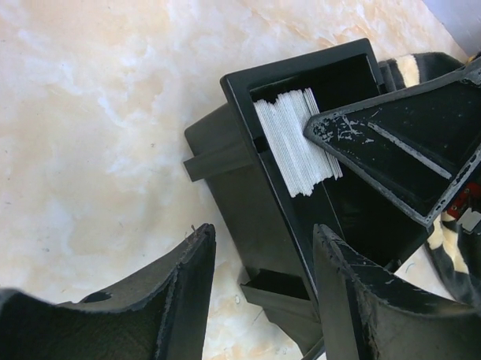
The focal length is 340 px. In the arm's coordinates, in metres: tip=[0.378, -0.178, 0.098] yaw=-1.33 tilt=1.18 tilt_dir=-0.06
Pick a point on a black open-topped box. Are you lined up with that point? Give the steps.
Black open-topped box: at (270, 220)
Spot straight below the gripper: (187, 241)
Error right in the picture ≈ 0.019 m
Error up in the picture ≈ 0.009 m
Picture right, in the arm's axes = (cos(yaw), sin(yaw)) = (cos(-1.33), sin(-1.33)) = (0.238, -0.971)
Picture up, in the arm's axes = (-sin(yaw), cos(yaw)) = (0.971, 0.238)
Move = error right · picture right + error up · picture up = 0.019 · (0.238, -0.971) + 0.009 · (0.971, 0.238) = (0.013, -0.016) m
Goal = tip + move = (0.378, -0.178) + (0.013, -0.016) = (0.391, -0.194) m
Distance to move = √(0.013² + (-0.016)²) = 0.021 m
Lined up (within 0.02 m)? 0.021 ≥ 0.02, so no
